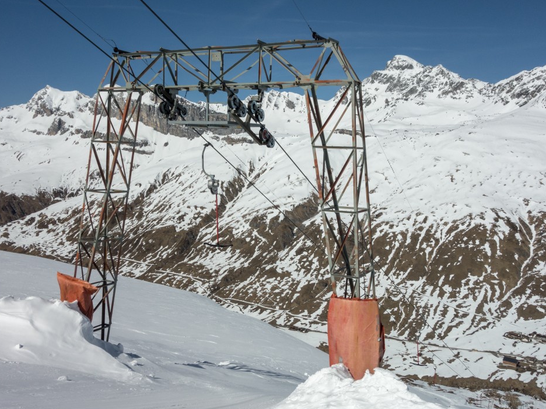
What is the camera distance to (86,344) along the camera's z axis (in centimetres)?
1351

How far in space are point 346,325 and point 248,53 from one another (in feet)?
34.0

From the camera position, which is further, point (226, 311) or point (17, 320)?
point (226, 311)

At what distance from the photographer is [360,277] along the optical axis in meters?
16.5

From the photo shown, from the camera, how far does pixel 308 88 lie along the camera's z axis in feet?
54.9

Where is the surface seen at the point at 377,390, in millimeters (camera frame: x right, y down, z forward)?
(2634, 4701, 11427)

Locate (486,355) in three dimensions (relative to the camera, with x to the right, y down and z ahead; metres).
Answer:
(36.82, 26.11, 77.20)

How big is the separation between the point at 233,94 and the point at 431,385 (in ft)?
170

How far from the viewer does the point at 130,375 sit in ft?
42.3

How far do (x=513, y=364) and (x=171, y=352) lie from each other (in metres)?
69.5

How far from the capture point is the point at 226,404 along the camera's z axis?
37.5 ft

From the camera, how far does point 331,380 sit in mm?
12581

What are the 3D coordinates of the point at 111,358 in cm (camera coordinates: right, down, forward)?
(-464, 442, 1340)

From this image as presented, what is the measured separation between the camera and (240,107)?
57.6 ft

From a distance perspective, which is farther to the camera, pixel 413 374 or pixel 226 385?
pixel 413 374

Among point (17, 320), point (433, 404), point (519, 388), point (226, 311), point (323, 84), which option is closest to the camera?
point (433, 404)

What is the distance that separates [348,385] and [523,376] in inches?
2784

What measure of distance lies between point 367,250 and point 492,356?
7286 centimetres

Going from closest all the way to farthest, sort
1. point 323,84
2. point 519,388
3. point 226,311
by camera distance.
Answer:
point 323,84, point 226,311, point 519,388

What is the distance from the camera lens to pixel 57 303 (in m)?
14.1

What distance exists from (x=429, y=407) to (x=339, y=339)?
5.15 meters

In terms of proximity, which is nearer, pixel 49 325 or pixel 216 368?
pixel 49 325

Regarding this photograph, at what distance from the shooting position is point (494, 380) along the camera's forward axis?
222ft
